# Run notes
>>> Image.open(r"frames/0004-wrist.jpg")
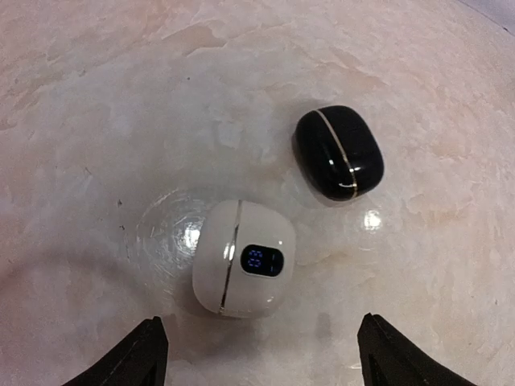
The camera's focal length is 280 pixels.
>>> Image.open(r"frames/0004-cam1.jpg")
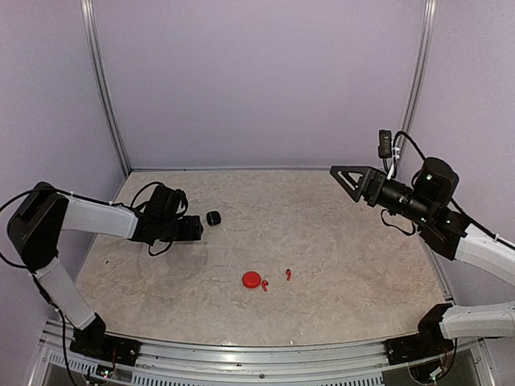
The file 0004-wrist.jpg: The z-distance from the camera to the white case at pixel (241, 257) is five inches.
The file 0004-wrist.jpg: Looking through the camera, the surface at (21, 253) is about five inches away.
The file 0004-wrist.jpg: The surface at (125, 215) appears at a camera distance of five inches.
